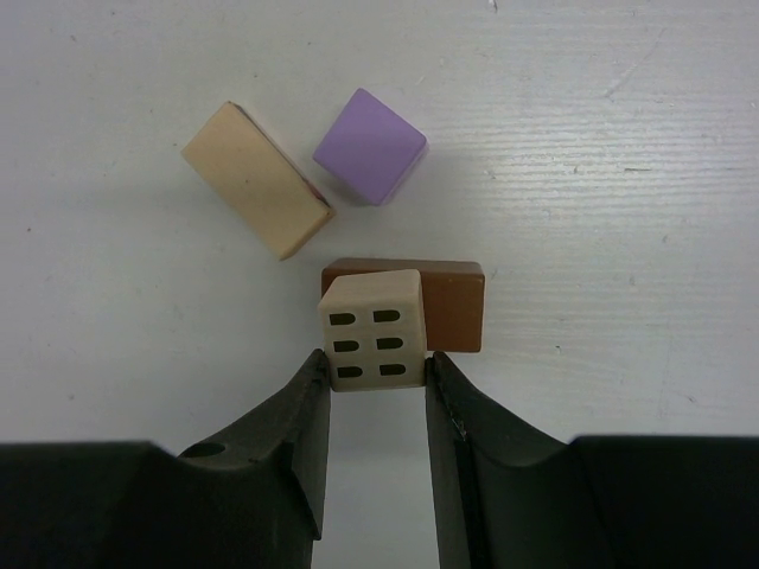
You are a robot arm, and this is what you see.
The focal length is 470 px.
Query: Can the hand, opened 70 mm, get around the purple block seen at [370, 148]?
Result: Yep
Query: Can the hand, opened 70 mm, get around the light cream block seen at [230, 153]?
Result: Yep
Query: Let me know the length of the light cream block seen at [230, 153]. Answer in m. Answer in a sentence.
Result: Lengthwise, the light cream block seen at [230, 153] comes in at around 0.060 m.
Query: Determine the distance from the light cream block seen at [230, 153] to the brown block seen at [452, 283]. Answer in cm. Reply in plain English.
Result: Straight-line distance, the light cream block seen at [230, 153] to the brown block seen at [452, 283]: 10.0 cm.
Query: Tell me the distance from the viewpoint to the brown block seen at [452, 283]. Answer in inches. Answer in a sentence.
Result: From the viewpoint of this photo, the brown block seen at [452, 283] is 6.5 in away.
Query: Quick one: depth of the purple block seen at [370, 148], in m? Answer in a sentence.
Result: The depth of the purple block seen at [370, 148] is 0.160 m.
